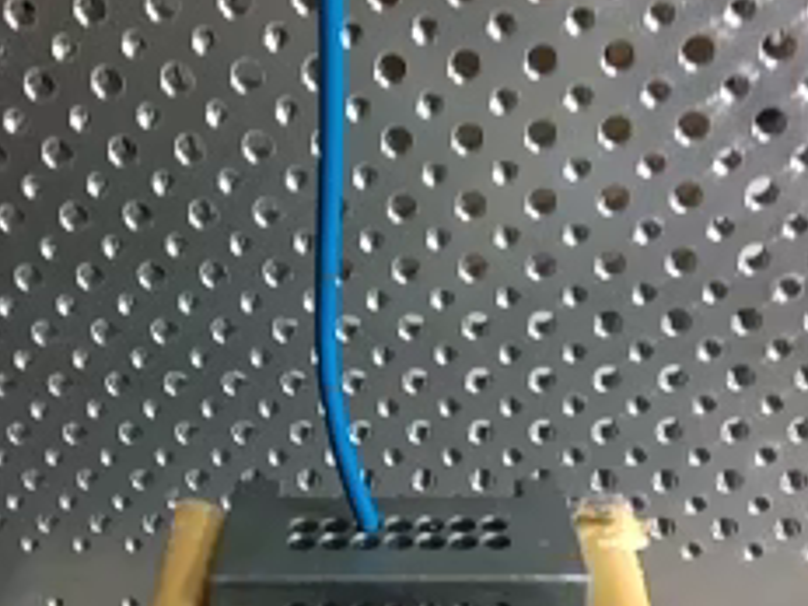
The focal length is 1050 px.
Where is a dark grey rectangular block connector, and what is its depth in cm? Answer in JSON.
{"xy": [449, 586], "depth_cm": 10.8}
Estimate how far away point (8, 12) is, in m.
0.285
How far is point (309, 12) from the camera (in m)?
0.276
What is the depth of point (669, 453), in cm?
33.9
